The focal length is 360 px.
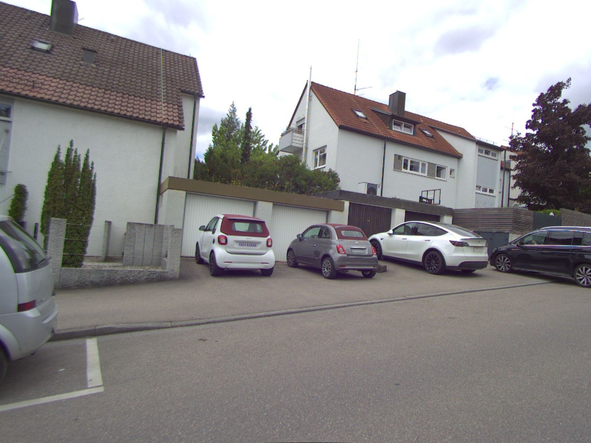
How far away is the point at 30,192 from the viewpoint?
1257 centimetres

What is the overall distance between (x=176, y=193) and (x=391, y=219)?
361 inches

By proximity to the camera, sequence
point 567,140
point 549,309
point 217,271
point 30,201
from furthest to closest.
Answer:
point 567,140 > point 30,201 > point 217,271 > point 549,309

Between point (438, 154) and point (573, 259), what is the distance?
1633 centimetres

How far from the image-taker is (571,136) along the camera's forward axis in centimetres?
2693

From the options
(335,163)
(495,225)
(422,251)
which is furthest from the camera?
(335,163)

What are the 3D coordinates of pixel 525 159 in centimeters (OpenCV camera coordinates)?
(1908, -495, 2940)

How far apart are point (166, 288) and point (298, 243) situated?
4.83 meters

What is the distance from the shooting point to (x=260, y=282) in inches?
354

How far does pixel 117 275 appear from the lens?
8.05m

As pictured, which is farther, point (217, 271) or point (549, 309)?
point (217, 271)

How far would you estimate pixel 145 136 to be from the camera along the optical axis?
1403 centimetres

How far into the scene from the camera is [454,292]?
28.6ft

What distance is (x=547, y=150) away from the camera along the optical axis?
29.7 m

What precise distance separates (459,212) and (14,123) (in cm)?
1804

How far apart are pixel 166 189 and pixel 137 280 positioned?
4075 millimetres

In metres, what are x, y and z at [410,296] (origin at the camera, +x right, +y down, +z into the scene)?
(2.56, 1.61, 7.99)

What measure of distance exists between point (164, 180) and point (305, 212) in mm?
5144

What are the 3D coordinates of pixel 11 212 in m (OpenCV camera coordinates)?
(-8.97, -0.26, 11.90)

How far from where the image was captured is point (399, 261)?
1318 cm

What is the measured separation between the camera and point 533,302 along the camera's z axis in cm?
734

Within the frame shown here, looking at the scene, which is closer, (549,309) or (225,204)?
(549,309)

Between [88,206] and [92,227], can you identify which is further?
[92,227]
